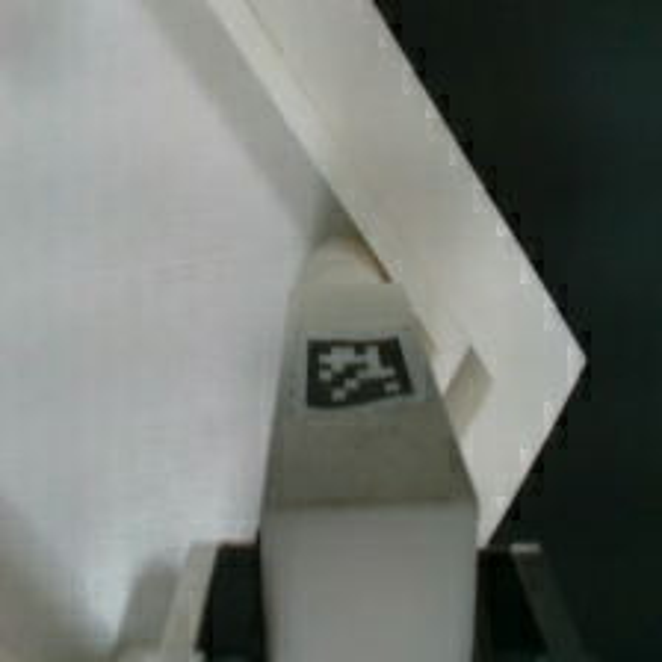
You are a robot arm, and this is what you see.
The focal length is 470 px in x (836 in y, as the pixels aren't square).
Input: closest to cam between the leg at (370, 474) and the surface at (406, 149)?
Output: the leg at (370, 474)
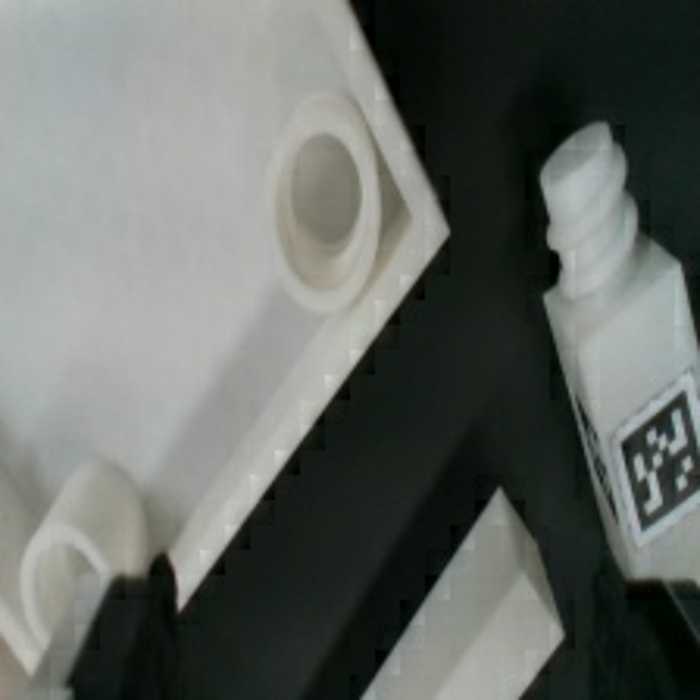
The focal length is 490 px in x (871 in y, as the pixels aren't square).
Input: closest to cam between the surface at (495, 426) and the surface at (285, 70)?
Output: the surface at (285, 70)
